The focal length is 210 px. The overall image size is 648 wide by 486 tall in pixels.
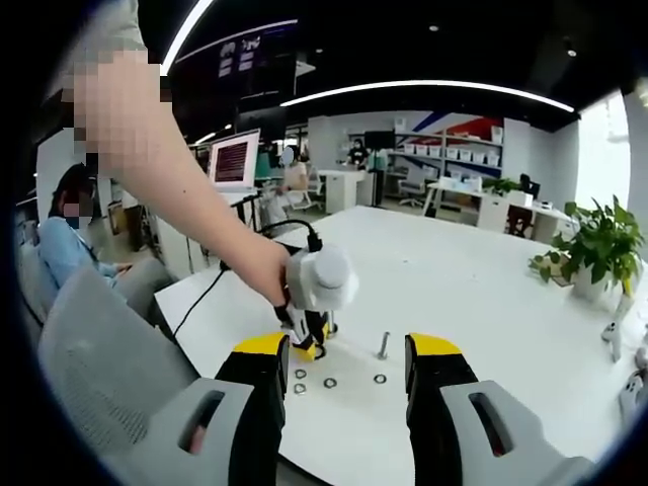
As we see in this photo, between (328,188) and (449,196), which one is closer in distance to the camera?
(328,188)

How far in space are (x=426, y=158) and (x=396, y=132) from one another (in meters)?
1.154

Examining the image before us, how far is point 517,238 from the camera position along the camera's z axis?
2.847 feet

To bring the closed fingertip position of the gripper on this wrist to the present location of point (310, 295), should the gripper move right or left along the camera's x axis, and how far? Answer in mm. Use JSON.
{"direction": "left", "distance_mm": 45}

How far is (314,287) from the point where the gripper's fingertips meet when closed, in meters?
0.101

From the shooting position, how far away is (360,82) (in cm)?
377.7

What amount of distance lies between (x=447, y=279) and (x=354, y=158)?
514.0cm

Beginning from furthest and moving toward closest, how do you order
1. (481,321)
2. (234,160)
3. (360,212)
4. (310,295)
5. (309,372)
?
1. (360,212)
2. (234,160)
3. (481,321)
4. (309,372)
5. (310,295)

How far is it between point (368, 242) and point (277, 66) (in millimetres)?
746

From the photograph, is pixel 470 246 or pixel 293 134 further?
pixel 293 134

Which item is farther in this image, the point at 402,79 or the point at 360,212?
the point at 402,79

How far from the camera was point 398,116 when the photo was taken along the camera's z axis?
5.107 metres

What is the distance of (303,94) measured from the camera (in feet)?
14.212

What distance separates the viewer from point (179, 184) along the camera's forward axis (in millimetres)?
149

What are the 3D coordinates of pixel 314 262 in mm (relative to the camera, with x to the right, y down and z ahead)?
(-28, 22, 217)

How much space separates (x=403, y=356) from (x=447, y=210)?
4.700 m

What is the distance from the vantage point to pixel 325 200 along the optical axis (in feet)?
13.099

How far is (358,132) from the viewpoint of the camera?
5.738m

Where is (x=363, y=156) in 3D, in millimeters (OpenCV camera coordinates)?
(562, -2138, 5058)

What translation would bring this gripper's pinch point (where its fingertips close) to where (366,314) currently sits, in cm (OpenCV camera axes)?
(3.9, 9.6, 29.6)

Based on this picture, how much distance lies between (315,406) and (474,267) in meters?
0.613

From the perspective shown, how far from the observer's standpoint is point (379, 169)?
13.785 ft

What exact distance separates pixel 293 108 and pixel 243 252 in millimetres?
7507

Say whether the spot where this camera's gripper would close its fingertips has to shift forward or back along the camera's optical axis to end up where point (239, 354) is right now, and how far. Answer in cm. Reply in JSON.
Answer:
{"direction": "back", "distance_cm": 5.1}

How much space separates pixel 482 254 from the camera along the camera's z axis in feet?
2.249

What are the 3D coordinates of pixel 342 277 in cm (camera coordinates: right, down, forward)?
(0.1, 3.6, 21.0)

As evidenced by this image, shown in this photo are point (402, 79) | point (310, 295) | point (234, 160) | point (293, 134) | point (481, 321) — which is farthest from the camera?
point (293, 134)
